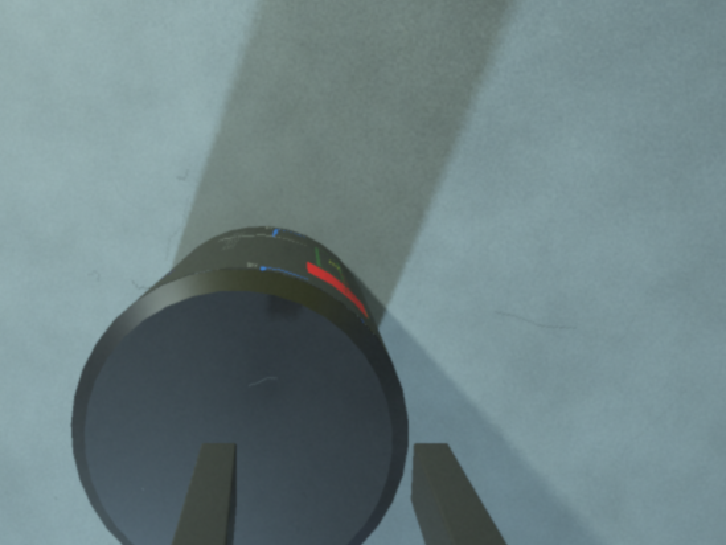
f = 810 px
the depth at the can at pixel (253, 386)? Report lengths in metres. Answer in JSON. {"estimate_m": 0.17}
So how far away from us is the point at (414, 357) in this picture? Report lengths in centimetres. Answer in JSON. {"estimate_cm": 28}
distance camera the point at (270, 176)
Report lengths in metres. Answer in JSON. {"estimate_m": 0.27}
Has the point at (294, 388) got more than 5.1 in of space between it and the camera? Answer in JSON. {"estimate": true}
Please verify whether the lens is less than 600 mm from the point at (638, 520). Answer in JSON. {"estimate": true}
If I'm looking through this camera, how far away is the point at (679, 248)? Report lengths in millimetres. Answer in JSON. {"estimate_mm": 285}
